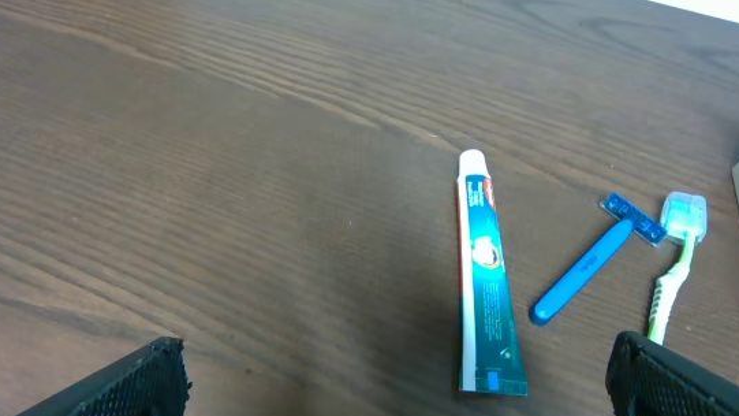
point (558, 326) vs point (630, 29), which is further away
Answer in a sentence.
It's point (630, 29).
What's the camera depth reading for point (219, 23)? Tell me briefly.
38.6 centimeters, roughly.
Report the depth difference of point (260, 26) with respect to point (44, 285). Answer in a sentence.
It's 16.2 centimeters deeper.
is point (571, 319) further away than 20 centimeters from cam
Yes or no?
yes
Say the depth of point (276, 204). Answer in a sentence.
It's about 26.9 centimeters away.
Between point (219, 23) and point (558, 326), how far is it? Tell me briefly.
Best guess: 35.5 centimeters.
